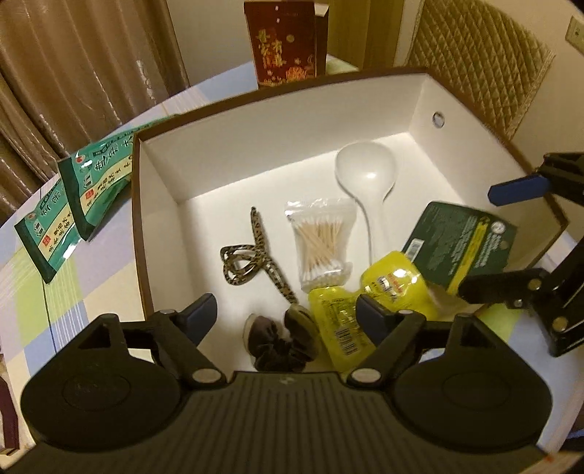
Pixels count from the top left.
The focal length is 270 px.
Input: Need depth of point <393, 345> from the camera.
1: 0.073 m 2: 0.121 m 3: 0.045 m 4: 0.027 m
Output: 1
Input: What's nearer the camera in this picture, point <277, 40> or point <353, 96>?
1: point <353, 96> 2: point <277, 40>
Output: 1
Input: How far is point <296, 274> from where the picture was taken?
1: 0.167 m 2: 0.262 m
Output: 2
Input: More than 0.1 m between the camera and point <273, 295>?
1: No 2: Yes
Output: 2
Input: Please tell me the depth of point <342, 208> as seen from the camera.
1: 0.277 m 2: 0.177 m 3: 0.072 m 4: 0.113 m
Output: 1
Input: Estimate how far point <342, 208> lies from point <393, 345> in the physical scene.
1: 0.642 m 2: 0.308 m 3: 0.444 m 4: 0.213 m
Output: 4
Input: What is the Euclidean distance between point <353, 96> and point <273, 295>?
1: 0.113 m 2: 0.227 m
Output: 2
Input: From this vantage point, how far off is point <312, 245>?
1: 0.587 m 2: 0.255 m 3: 0.168 m 4: 0.387 m
Output: 2
